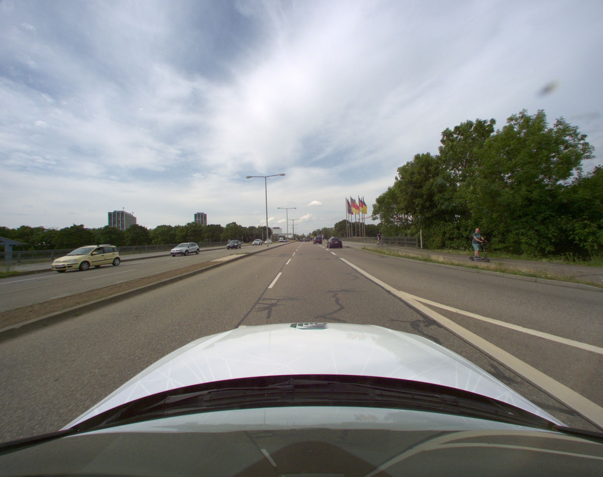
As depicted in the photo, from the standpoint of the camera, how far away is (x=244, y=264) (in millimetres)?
13026

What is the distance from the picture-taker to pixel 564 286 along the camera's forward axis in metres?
7.18

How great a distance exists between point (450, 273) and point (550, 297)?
3.83 meters

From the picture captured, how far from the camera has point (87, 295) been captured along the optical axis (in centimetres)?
573

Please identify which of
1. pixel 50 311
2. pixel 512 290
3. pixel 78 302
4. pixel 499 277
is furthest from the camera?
pixel 499 277

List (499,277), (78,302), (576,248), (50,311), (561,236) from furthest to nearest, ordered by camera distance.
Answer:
(576,248)
(561,236)
(499,277)
(78,302)
(50,311)

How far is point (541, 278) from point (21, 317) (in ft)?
46.5

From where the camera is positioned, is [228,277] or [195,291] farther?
[228,277]

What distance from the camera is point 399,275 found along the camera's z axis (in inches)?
350

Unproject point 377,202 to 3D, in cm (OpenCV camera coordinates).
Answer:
(794, -374, 2506)

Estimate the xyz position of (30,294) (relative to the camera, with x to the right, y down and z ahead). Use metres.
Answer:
(-8.70, 1.79, 7.13)

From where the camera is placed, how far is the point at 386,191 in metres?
26.4

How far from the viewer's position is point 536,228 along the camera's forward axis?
1263cm

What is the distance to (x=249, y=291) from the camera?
21.2 ft

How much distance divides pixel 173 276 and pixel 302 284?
4974 mm

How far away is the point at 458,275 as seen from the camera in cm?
895

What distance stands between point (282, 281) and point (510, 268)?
9514 millimetres

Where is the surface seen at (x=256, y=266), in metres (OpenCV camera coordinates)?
(-2.57, 1.53, 11.88)

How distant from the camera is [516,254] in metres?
13.4

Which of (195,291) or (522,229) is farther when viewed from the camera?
(522,229)

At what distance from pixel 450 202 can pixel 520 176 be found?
3.79m

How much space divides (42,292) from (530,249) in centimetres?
2209

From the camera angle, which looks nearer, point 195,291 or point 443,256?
point 195,291
